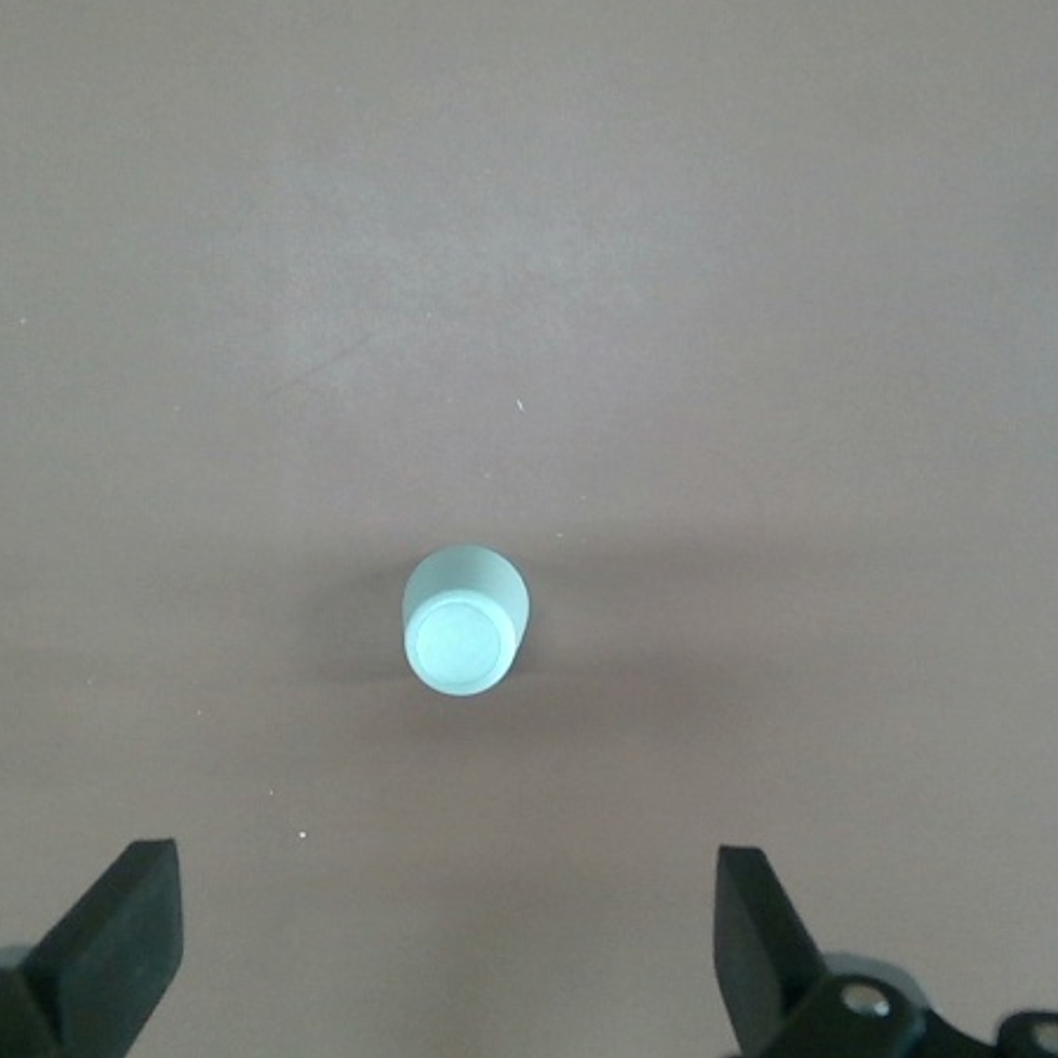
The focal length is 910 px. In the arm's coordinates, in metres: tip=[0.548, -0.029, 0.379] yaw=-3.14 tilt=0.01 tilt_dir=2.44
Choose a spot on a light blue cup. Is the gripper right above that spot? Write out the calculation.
Light blue cup: at (469, 593)
Spot straight below the gripper: (486, 566)
Gap right in the image ~ -0.008 m
Gap up in the image ~ -0.007 m
Image right, in the arm's axes = (cos(yaw), sin(yaw)) = (cos(-3.14), sin(-3.14)) = (-1.000, -0.002)
Image up, in the arm's axes = (-sin(yaw), cos(yaw)) = (0.002, -1.000)
Move = gap right * image right + gap up * image up = -0.008 * (-1.000, -0.002) + (-0.007) * (0.002, -1.000) = (0.008, 0.007) m
Target = tip + move = (0.548, -0.029) + (0.008, 0.007) = (0.556, -0.022) m
Length of the move = sqrt(0.008**2 + 0.007**2) = 0.011 m
Lined up (within 0.02 m)? 0.011 < 0.02, so yes
